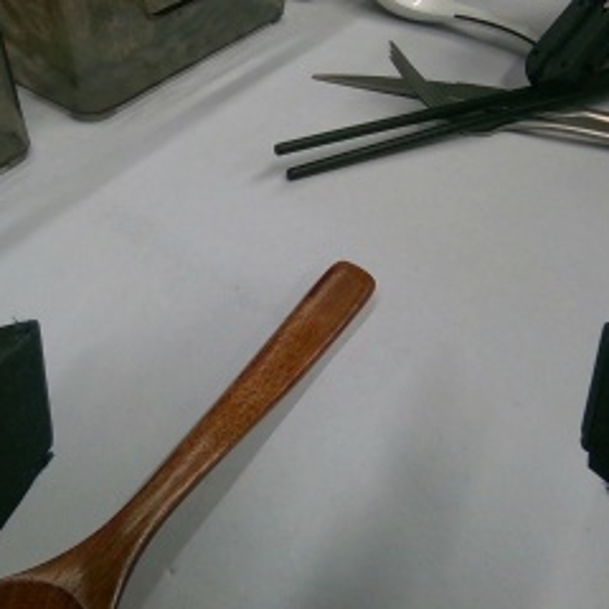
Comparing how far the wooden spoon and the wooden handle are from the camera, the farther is the wooden handle.
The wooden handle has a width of 11 millimetres.
